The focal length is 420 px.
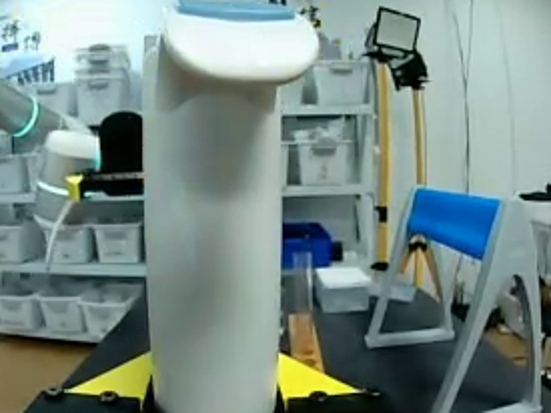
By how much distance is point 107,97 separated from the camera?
7.145 ft

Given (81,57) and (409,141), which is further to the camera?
(409,141)

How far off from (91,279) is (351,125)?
6.370ft

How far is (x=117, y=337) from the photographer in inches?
28.26

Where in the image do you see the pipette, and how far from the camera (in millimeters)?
(219,255), 72 millimeters

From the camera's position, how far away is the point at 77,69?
2141 millimetres

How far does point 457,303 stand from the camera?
282.7cm

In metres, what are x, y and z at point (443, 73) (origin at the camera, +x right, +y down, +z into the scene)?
(1.198, -0.912, 2.696)

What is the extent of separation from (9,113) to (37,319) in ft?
6.240

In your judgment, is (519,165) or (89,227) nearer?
(89,227)

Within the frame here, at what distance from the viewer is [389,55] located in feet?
6.585

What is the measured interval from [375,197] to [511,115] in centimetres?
149.2

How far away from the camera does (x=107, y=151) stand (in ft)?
1.702

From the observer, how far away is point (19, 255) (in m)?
2.162

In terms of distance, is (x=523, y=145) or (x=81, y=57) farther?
(x=523, y=145)

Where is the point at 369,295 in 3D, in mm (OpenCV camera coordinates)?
(217, 201, 934)

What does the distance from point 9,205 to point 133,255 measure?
1162mm

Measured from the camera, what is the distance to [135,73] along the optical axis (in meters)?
2.528
